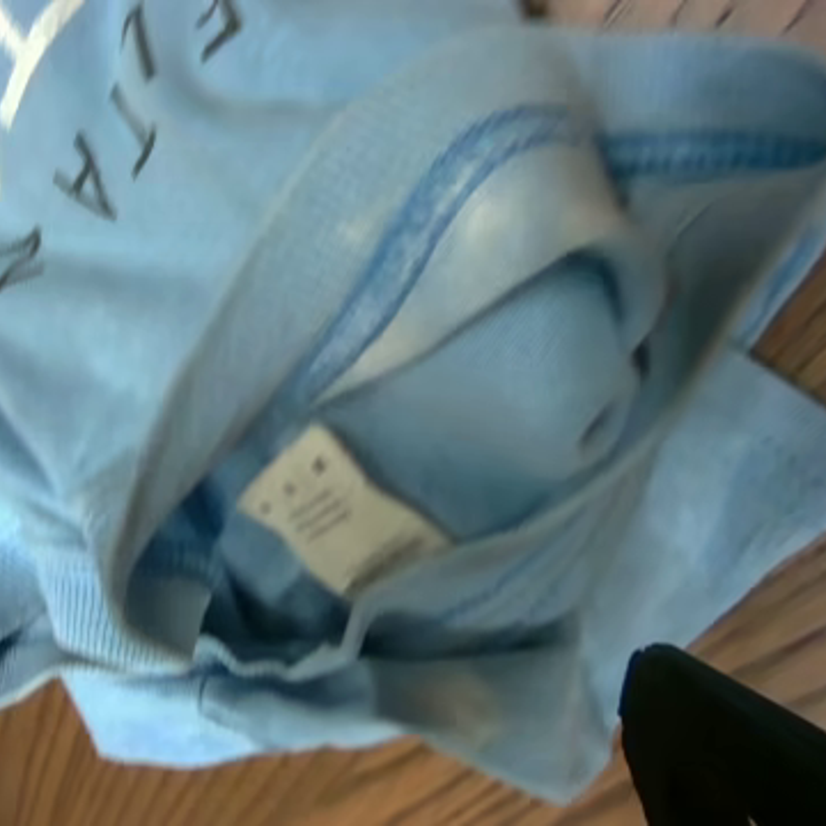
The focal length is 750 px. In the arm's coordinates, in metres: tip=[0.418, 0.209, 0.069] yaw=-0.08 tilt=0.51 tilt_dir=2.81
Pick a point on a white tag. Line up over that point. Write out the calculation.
White tag: at (384, 531)
Spot straight below the gripper: (411, 552)
Offset right in the image ≈ -0.004 m
Offset up in the image ≈ 0.004 m
Image right, in the arm's axes = (cos(yaw), sin(yaw)) = (cos(-0.08), sin(-0.08)) = (0.997, -0.080)
Image up, in the arm's axes = (-sin(yaw), cos(yaw)) = (0.080, 0.997)
Move = offset right × image right + offset up × image up = -0.004 × (0.997, -0.080) + 0.004 × (0.080, 0.997) = (-0.004, 0.004) m
Target = tip + move = (0.418, 0.209) + (-0.004, 0.004) = (0.414, 0.213) m
Length of the move = √((-0.004)² + 0.004²) = 0.006 m
Lined up to begin with (within 0.02 m)? 0.006 < 0.02, so yes
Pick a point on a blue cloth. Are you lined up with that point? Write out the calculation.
Blue cloth: at (205, 226)
Spot straight below the gripper: (411, 552)
Offset right in the image ≈ -0.036 m
Offset up in the image ≈ 0.053 m
Image right, in the arm's axes = (cos(yaw), sin(yaw)) = (cos(-0.08), sin(-0.08)) = (0.997, -0.080)
Image up, in the arm's axes = (-sin(yaw), cos(yaw)) = (0.080, 0.997)
Move = offset right × image right + offset up × image up = -0.036 × (0.997, -0.080) + 0.053 × (0.080, 0.997) = (-0.032, 0.056) m
Target = tip + move = (0.418, 0.209) + (-0.032, 0.056) = (0.386, 0.265) m
Length of the move = √((-0.032)² + 0.056²) = 0.064 m
Lined up (within 0.02 m)? 0.064 ≥ 0.02, so no
